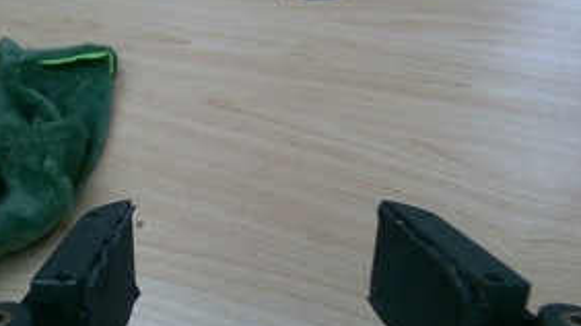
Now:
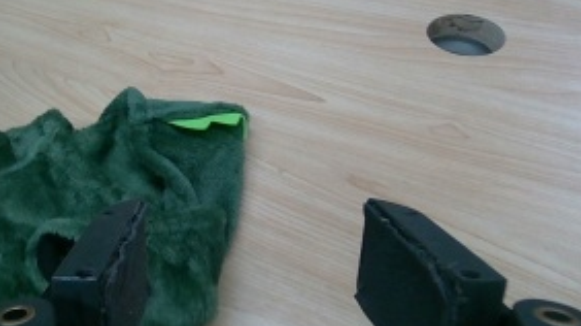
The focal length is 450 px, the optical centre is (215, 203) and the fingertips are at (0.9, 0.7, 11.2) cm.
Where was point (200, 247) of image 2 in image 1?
[56, 148]
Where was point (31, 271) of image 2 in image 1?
out of view
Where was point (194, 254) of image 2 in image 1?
[50, 155]
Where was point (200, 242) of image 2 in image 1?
[57, 146]
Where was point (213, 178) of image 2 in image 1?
[78, 104]
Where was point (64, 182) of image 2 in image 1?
out of view
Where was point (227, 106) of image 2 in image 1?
[95, 46]
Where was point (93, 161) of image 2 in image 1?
out of view
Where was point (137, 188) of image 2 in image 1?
[9, 122]
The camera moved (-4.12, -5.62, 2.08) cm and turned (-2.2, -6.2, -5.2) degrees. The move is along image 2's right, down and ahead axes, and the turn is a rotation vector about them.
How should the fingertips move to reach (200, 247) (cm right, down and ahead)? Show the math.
Match in image 1: (56, 148)
Lens distortion: small
Corrected for the turn = (56, 148) rotated by (2.2, 6.2, 5.2) degrees = (114, 121)
Parallax in y = 121 - 247 = -126 px
Pixels from centre = 121 - 203 = -82 px
Depth = (focal length × move down - pixels from centre × move ahead) / parallax = (450 × (-5.62) - (-82) × 2.08) / (-126) = (-2529 - (-170.56)) / (-126) = -2358.44 / (-126) = 18.7 cm
Right of the camera = (x - centre x) × depth / focal length = (200 - 215) × 18.7 / 450 = -0.6 cm
Down from the camera = (y - centre y) × depth / focal length = (247 - 203) × 18.7 / 450 = 1.8 cm
From the fingertips = (right, down, depth) - fingertips = (-0.6, 1.8, 18.7) - (0.9, 0.7, 11.2) = (-1.5, 1.1, 7.5) cm
If I closed now, would that point be between the fingertips? no
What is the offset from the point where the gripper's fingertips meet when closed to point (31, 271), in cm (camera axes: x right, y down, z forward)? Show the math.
Match in image 1: out of view, so can't triangulate
Estimated depth ≈ 19.3 cm
Right of the camera = (x - centre x) × depth / focal length = (31 - 215) × 19.3 / 450 = -7.9 cm
Down from the camera = (y - centre y) × depth / focal length = (271 - 203) × 19.3 / 450 = 2.9 cm
From the fingertips = (right, down, depth) - fingertips = (-7.9, 2.9, 19.3) - (0.9, 0.7, 11.2) = (-8.8, 2.2, 8.1) cm
If I closed now, would that point be between the fingertips? no
